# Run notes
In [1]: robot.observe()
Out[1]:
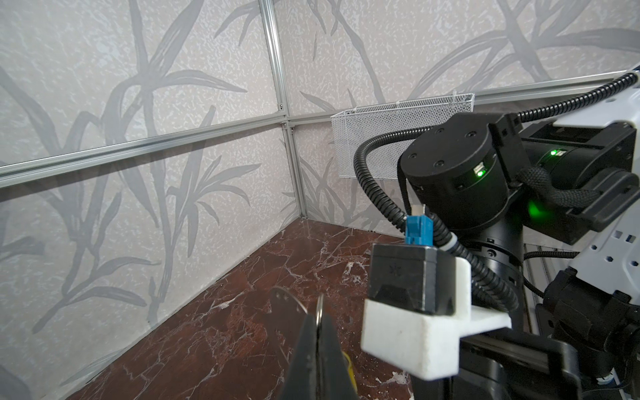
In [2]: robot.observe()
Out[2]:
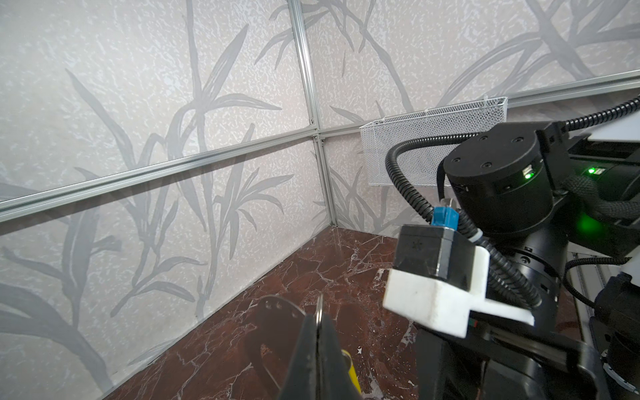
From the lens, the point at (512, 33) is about 500 mm away.
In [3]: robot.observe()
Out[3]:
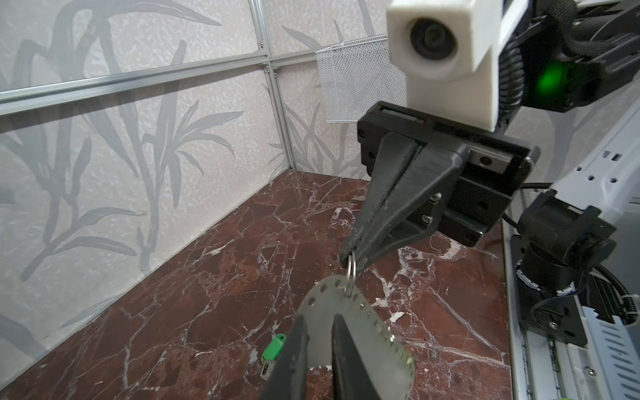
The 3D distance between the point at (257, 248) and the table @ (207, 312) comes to 168 mm.
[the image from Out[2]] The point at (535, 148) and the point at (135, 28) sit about 732 mm from each other.
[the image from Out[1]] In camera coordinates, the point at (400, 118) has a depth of 629 mm.
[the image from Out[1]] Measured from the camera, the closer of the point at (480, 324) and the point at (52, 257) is the point at (480, 324).
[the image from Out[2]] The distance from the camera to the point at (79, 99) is 445 mm.
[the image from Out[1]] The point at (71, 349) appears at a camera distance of 454 mm.
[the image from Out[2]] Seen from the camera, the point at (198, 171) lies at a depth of 615 mm.
